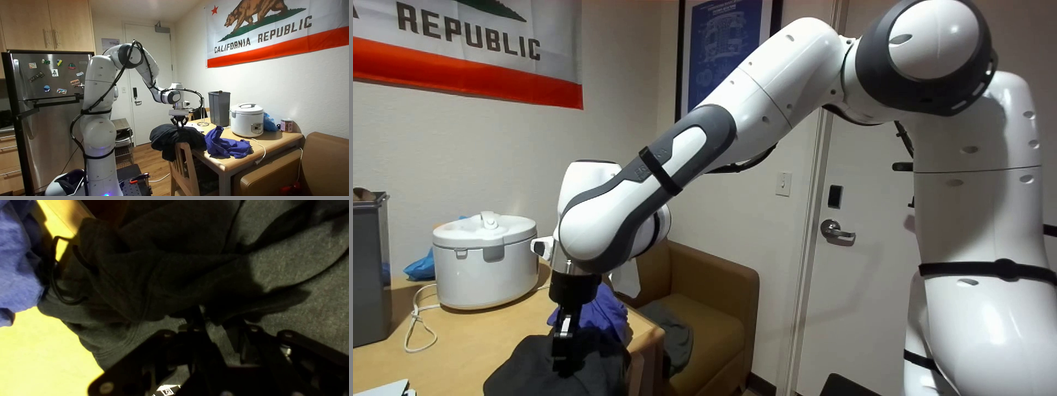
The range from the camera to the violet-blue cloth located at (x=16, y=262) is 183 millimetres.
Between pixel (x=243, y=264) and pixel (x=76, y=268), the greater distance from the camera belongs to pixel (x=76, y=268).
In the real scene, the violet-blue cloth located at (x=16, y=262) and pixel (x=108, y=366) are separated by 131 millimetres, point to point.
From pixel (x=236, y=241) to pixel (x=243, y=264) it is 23 millimetres.
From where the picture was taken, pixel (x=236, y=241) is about 139 millimetres away.
